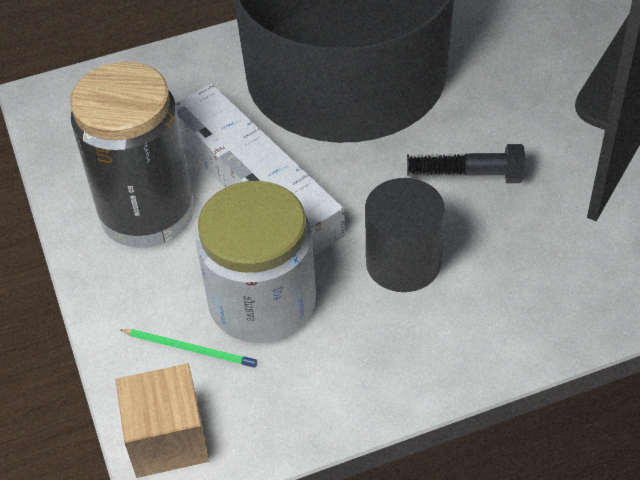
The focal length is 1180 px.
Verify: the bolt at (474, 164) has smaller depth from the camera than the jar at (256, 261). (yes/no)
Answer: No
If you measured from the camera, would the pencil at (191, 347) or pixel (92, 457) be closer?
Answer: The nearer one is the pencil at (191, 347).
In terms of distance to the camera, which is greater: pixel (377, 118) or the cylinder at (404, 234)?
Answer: Looks like pixel (377, 118).
